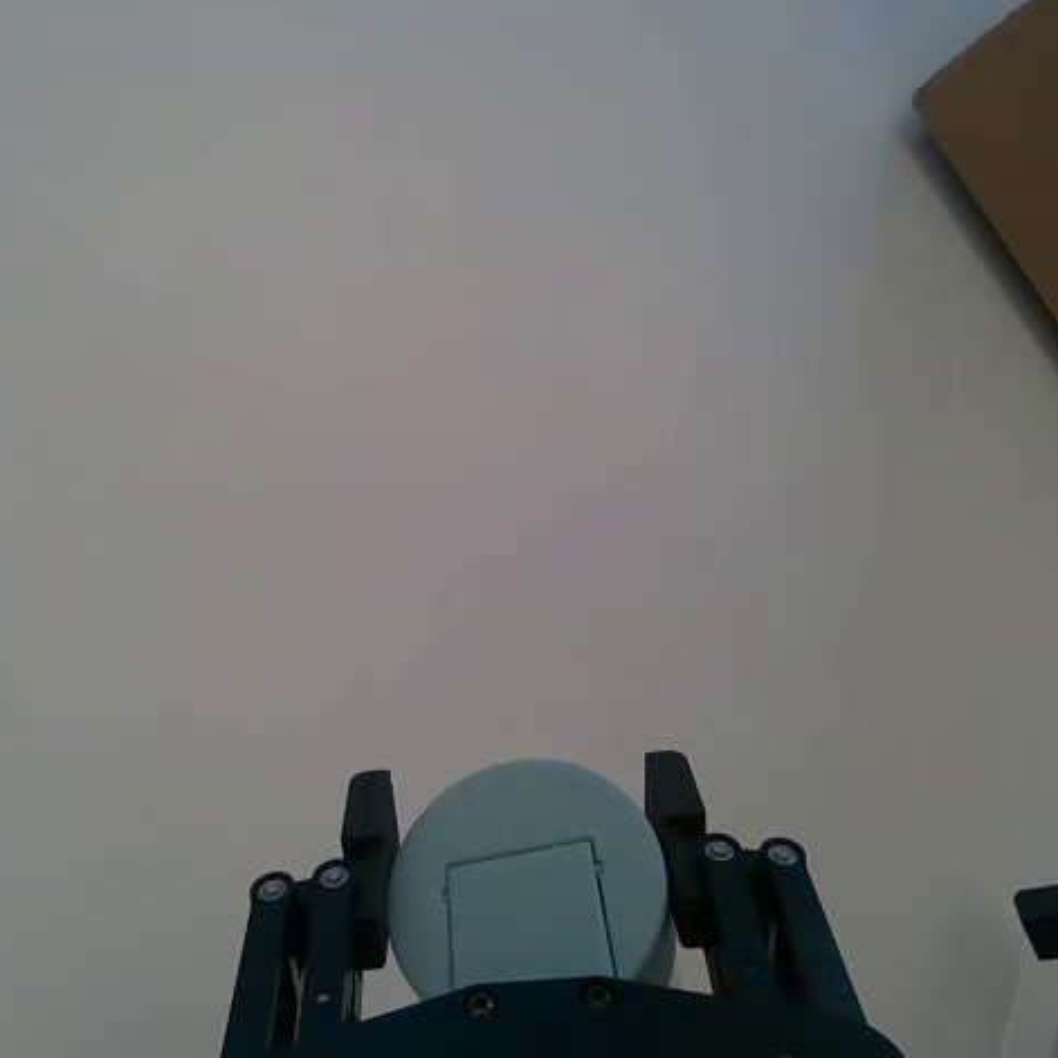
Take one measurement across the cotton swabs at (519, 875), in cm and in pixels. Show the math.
Actual size ≈ 5.2 cm
Opposite edges: (391, 884), (662, 867)
Apparent size = √((662 - 391)² + (884 - 867)²) = 272 px
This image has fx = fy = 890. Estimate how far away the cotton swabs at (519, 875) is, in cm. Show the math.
Depth = focal length · actual size / apparent size = 890 · 5.2 / 272 = 17.0 cm
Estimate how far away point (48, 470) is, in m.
0.351
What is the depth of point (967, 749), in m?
0.589
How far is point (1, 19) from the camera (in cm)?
37.0
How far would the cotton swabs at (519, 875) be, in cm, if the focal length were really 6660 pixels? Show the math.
Depth = focal length · actual size / apparent size = 6660 · 5.2 / 272 = 127.3 cm
